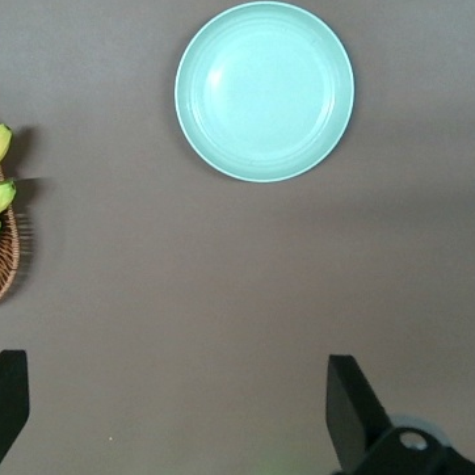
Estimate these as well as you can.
1. Exceeds 5.4 in in width: the plate near (265,80)?
(A) Yes (B) No
A
2. Estimate the camera's range to the plate near (265,80).
(A) 63.7 in (B) 38.2 in (C) 22.9 in
C
